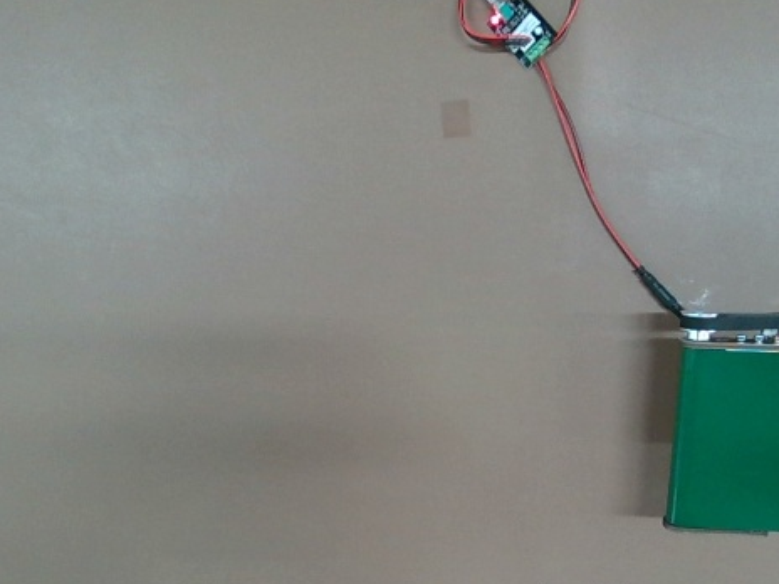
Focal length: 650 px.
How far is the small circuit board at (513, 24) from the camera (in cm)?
50.4
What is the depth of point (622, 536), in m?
0.608
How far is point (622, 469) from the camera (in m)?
0.595
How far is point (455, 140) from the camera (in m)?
0.547
